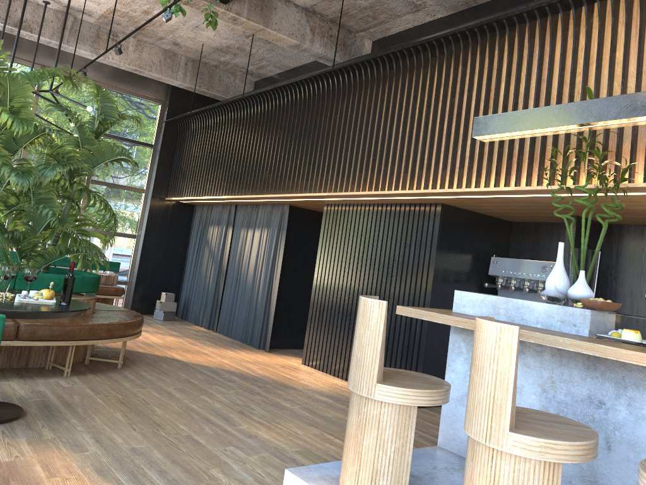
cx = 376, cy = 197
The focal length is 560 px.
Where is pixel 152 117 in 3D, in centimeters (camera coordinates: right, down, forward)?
(-403, -145, 1007)

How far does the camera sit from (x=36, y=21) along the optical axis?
26.7 ft

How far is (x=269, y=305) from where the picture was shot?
7717 mm

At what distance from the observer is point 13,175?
4938mm

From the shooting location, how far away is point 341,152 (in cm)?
634

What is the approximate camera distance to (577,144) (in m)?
4.10

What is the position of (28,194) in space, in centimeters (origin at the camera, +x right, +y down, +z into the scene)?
(-349, -3, 561)

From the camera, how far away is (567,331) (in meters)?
3.26

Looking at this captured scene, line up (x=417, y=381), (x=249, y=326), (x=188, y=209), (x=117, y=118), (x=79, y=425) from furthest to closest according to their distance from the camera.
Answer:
(x=188, y=209) > (x=249, y=326) > (x=117, y=118) > (x=79, y=425) > (x=417, y=381)

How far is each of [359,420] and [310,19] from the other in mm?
5610

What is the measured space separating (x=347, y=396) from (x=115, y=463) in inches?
106

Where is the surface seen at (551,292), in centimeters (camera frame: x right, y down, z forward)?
(106, 57, 337)

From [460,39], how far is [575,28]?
1.12 meters

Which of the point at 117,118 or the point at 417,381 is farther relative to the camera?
the point at 117,118

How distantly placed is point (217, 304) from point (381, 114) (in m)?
4.61

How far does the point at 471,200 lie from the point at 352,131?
168 cm

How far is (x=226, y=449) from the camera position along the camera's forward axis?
11.9ft

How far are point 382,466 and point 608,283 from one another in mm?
3606

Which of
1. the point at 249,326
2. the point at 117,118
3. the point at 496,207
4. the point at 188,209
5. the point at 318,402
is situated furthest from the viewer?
the point at 188,209

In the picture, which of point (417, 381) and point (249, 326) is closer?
point (417, 381)

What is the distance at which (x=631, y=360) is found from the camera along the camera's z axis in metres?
2.58

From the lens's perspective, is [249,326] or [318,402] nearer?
[318,402]

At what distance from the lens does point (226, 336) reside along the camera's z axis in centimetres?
840
